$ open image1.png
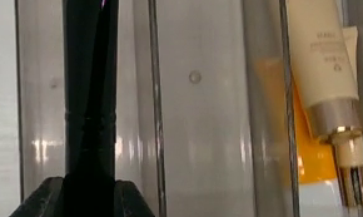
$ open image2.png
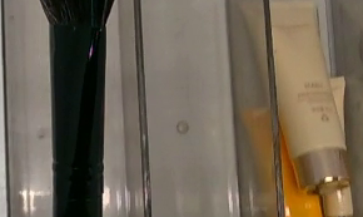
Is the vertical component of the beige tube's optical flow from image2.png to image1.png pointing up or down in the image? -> Up.
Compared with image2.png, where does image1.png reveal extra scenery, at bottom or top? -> Bottom.
